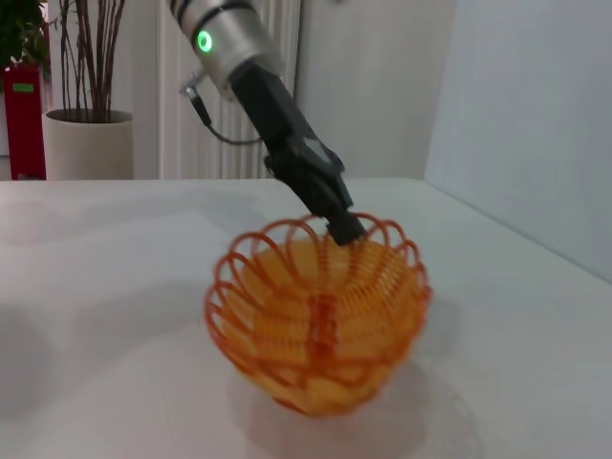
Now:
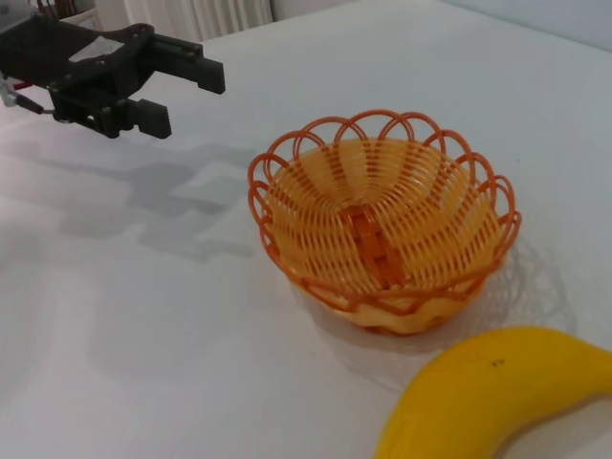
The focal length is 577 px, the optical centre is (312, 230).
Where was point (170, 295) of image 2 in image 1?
[170, 403]
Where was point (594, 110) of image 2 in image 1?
[580, 321]
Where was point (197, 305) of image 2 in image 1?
[194, 418]
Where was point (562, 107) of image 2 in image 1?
[552, 312]
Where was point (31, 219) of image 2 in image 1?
[47, 300]
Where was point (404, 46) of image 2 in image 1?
[415, 224]
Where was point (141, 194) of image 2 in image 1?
[156, 300]
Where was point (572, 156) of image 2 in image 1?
[558, 358]
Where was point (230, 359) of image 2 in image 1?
out of view
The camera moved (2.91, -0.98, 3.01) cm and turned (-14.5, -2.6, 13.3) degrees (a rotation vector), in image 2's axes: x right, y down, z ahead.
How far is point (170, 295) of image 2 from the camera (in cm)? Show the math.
Same point in image 1: (170, 403)
Lens distortion: small
With the camera's turn undone = (170, 403) rotated by (14.5, 2.6, -13.3) degrees = (228, 276)
Shift in x = 228 - 170 = 58 px
Pixels from centre = 228 - 312 = -84 px
Depth = (focal length · move right - pixels from centre · move ahead) / shift = (577 · 2.91 - (-84) · 3.01) / 58 = (1679.07 - (-252.84)) / 58 = 1931.91 / 58 = 33.3 cm
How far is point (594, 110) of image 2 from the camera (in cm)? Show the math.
Same point in image 1: (580, 321)
Lens distortion: small
With the camera's turn undone = (580, 321) rotated by (14.5, 2.6, -13.3) degrees = (611, 107)
Shift in x = 611 - 594 = 17 px
Pixels from centre = 611 - 312 = 299 px
Depth = (focal length · move right - pixels from centre · move ahead) / shift = (577 · 2.91 - 299 · 3.01) / 17 = (1679.07 - 899.99) / 17 = 779.08 / 17 = 45.8 cm
